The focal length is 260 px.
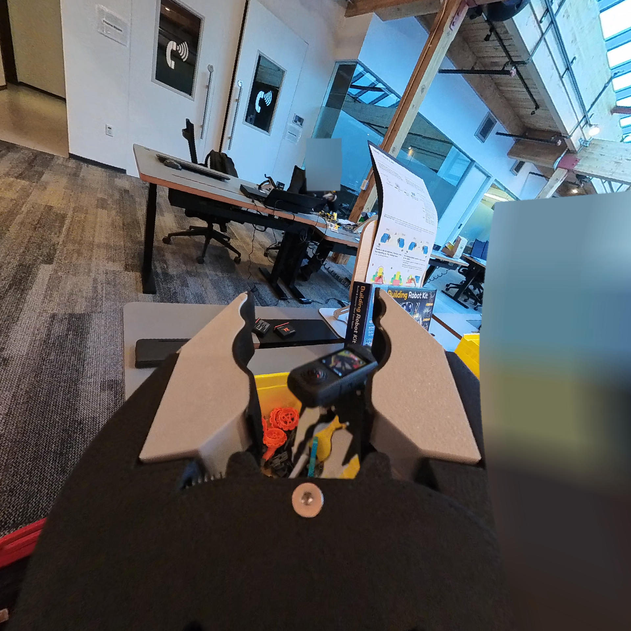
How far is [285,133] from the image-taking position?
166.85 inches

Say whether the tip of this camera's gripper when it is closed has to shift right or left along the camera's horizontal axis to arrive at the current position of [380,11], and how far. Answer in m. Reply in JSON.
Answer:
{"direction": "right", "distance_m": 0.814}

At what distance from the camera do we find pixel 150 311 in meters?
0.589

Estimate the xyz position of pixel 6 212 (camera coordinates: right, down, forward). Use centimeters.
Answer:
(-220.1, -73.2, 188.7)

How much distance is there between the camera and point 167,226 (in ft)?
8.971

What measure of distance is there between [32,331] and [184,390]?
5.603ft

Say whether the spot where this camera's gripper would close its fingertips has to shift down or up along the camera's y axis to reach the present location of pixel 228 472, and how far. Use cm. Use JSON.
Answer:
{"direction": "down", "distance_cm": 4.8}

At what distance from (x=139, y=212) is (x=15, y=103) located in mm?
4290

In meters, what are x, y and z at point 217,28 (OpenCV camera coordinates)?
(-1.184, -3.481, 3.207)

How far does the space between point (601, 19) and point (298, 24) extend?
4091 mm

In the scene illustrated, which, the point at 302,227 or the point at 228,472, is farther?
the point at 302,227

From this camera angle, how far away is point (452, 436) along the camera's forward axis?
2.55 inches

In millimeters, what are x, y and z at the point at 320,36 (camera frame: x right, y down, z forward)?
(77, -3937, 3738)

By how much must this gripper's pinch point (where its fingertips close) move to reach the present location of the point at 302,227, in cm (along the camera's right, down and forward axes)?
(-9.5, -62.9, 179.3)

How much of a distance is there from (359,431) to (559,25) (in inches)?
221.30

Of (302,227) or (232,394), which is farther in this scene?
(302,227)

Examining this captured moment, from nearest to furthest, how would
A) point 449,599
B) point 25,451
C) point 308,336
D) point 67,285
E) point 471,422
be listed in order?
point 449,599, point 471,422, point 308,336, point 25,451, point 67,285

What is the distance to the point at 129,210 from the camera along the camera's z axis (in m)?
2.684

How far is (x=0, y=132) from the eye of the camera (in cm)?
308.5

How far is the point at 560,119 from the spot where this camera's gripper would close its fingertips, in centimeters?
675.6

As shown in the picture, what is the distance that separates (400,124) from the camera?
303.2cm

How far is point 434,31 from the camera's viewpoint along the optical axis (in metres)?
2.709

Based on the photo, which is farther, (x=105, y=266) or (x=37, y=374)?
(x=105, y=266)

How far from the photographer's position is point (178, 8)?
2.976 metres

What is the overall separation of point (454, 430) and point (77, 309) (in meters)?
1.892

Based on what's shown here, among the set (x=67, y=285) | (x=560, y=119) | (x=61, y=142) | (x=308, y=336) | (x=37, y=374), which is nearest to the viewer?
(x=308, y=336)

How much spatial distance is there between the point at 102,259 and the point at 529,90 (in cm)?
679.3
